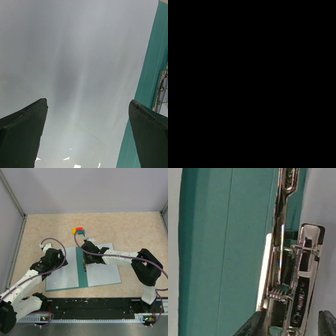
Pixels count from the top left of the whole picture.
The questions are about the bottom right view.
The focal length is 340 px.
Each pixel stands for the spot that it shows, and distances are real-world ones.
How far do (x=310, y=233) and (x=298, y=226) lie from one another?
12 millimetres

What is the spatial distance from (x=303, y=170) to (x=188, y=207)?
0.06 metres

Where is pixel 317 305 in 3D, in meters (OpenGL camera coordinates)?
(0.034, -0.027, -0.171)

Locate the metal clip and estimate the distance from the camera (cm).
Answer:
(294, 275), 15.7 cm

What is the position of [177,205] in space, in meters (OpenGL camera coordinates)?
(-0.038, 0.024, -0.188)

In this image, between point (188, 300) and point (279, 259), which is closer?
point (279, 259)

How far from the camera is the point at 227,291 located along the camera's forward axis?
187 millimetres

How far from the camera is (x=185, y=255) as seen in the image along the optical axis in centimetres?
19.2

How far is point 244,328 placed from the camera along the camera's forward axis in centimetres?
11.8

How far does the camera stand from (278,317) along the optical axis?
16.2cm

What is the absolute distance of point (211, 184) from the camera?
17.8 centimetres

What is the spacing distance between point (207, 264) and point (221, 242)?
16 mm

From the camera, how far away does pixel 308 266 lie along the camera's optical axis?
0.15m

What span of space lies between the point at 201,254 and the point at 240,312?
1.46 inches

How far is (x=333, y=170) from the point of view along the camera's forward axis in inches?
6.13

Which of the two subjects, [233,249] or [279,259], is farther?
[233,249]

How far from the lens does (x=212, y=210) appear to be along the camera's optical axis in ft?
0.59

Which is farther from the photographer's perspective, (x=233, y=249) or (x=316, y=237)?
(x=233, y=249)
